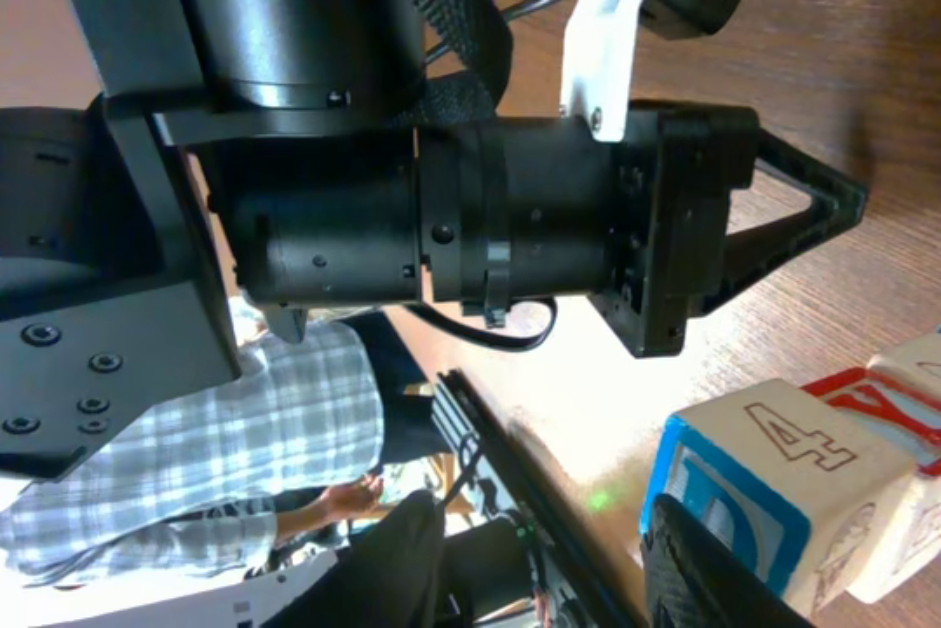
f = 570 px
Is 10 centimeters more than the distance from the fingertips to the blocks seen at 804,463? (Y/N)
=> Y.
